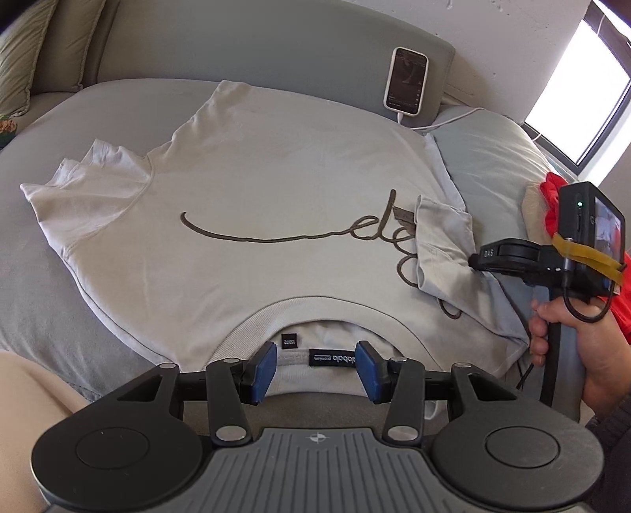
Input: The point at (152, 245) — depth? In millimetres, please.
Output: 192 millimetres.
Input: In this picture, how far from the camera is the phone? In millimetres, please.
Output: 505 millimetres.
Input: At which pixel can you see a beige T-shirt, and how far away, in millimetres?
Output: (256, 178), 293 millimetres
